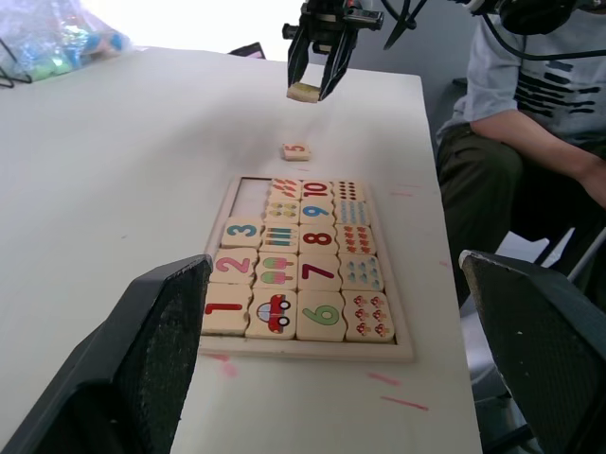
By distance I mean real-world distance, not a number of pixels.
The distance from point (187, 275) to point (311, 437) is 12.2 cm.
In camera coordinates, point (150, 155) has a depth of 37.8 cm.
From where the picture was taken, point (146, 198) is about 31.4 cm away.
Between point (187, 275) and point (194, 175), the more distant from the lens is point (194, 175).
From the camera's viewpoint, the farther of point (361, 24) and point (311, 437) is point (361, 24).
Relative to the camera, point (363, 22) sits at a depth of 34.9 cm.
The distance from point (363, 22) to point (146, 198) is 25.5 cm.
